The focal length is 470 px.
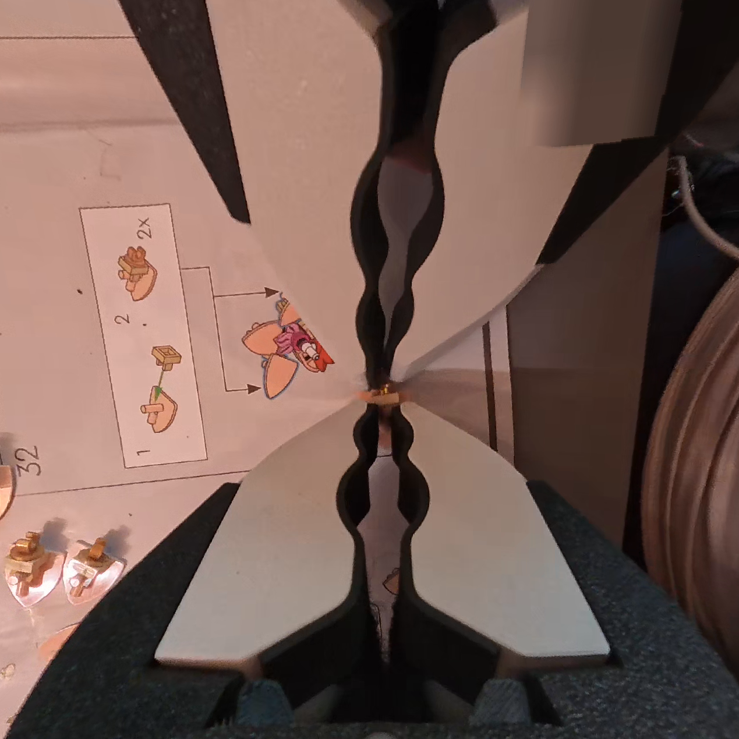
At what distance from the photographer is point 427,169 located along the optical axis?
14.8 cm

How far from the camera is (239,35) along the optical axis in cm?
7.7

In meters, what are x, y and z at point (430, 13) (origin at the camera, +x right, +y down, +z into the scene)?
(0.011, -0.059, 0.090)

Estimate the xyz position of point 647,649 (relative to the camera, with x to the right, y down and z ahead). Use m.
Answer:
(0.038, 0.038, 0.058)

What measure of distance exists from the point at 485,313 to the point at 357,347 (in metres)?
0.031

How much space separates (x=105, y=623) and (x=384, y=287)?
0.367 ft

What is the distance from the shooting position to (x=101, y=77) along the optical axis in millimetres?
145

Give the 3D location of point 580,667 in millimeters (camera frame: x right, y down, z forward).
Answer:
(29, 40, 57)

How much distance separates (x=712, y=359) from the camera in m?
0.177

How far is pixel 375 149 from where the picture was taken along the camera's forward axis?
0.277ft

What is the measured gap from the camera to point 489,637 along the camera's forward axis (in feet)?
0.198

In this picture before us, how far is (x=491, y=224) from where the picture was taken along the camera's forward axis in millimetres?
91

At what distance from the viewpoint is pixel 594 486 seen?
0.152m

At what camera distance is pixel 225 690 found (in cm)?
5.5
